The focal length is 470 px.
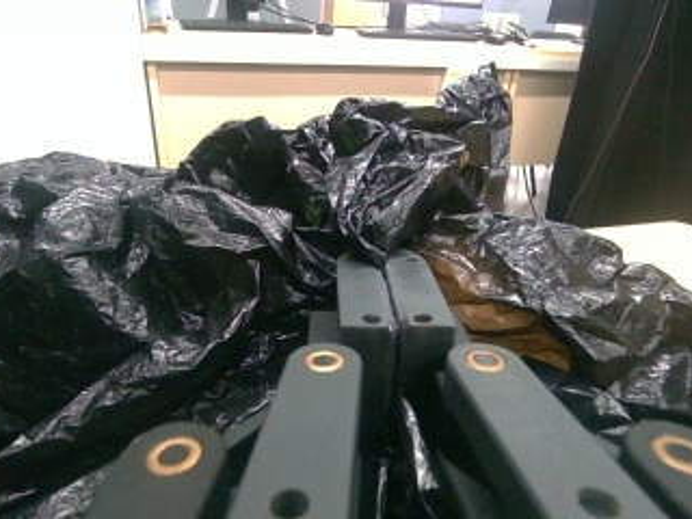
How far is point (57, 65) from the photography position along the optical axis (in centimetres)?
119.5

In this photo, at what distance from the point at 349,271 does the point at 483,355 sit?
0.036 metres

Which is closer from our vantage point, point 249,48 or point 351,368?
point 351,368

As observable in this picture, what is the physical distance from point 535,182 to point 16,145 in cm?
177.5

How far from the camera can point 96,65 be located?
122.0 centimetres

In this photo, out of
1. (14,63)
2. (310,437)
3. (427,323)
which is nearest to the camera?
(310,437)

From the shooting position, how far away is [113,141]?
132.6cm

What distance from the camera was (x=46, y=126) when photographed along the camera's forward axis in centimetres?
125.8

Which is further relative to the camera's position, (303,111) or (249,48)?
(303,111)

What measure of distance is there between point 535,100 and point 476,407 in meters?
1.800

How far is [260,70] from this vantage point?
4.457 feet

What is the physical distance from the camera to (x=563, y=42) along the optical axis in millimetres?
1806

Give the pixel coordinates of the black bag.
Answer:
[89,284]

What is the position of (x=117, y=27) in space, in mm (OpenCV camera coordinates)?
(-592, -604, 1191)

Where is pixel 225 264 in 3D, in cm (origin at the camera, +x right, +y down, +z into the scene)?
(-3.0, 0.1, 11.6)

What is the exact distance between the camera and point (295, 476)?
0.051 m

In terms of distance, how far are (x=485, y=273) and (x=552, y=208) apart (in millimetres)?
1620

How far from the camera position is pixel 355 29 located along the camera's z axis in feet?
5.495
